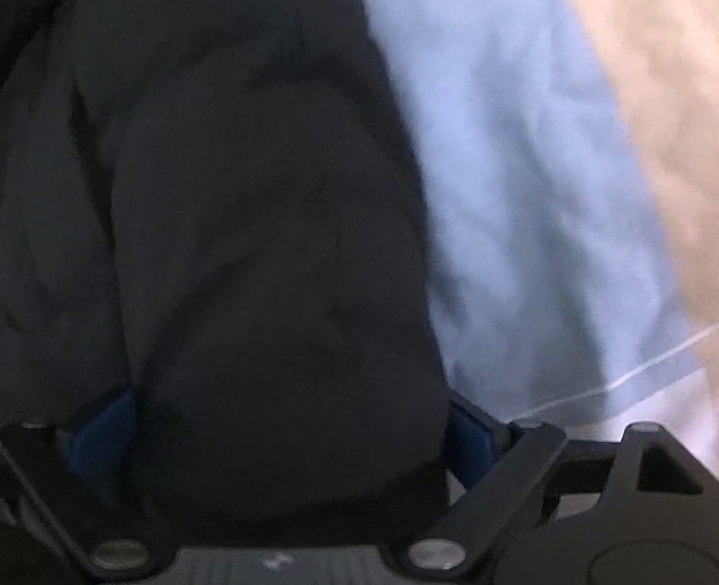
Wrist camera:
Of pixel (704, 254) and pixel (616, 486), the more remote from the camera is pixel (704, 254).
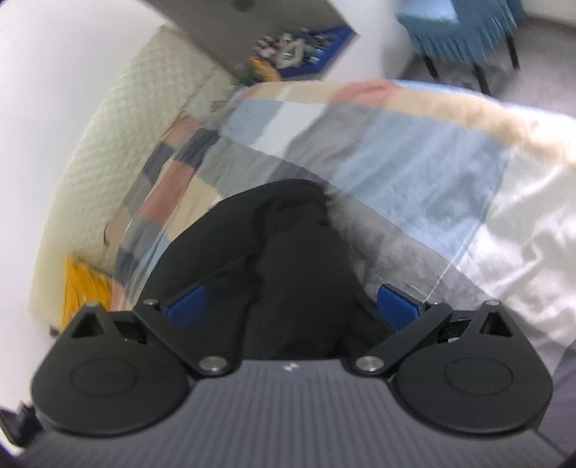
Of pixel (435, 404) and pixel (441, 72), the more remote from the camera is pixel (441, 72).
